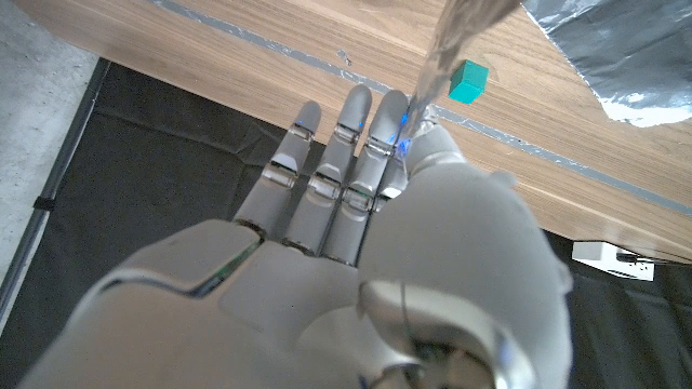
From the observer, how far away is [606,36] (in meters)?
0.18

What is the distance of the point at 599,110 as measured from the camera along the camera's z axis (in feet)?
0.82

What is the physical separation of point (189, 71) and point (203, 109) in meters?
0.11

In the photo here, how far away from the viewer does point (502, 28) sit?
0.680 feet

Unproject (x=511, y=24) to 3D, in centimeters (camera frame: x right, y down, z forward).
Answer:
(13.6, -13.9, 20.2)

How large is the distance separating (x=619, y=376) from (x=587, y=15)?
786 mm

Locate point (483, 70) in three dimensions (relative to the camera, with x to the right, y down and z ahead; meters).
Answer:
(0.136, -0.125, 0.246)

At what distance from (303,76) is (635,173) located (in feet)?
1.55

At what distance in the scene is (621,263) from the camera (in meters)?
0.55

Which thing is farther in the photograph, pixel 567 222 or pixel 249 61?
pixel 567 222

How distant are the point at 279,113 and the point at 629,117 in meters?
0.51

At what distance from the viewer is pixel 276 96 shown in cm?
44.1

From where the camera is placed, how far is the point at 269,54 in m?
0.34

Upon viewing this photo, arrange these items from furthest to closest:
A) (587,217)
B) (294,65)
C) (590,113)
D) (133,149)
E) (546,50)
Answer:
(133,149) → (587,217) → (294,65) → (590,113) → (546,50)

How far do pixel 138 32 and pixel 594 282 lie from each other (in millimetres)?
1095

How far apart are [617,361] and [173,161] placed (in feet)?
3.71

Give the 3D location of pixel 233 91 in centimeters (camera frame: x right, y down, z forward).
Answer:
(-23.3, -20.5, 47.7)

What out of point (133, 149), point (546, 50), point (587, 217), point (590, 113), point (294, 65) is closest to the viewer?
point (546, 50)

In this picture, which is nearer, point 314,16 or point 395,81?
point 314,16

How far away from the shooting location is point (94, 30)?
1.441 feet

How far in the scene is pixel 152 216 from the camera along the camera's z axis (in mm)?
529

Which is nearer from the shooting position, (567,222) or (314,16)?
(314,16)

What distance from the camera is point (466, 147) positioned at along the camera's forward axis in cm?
39.0
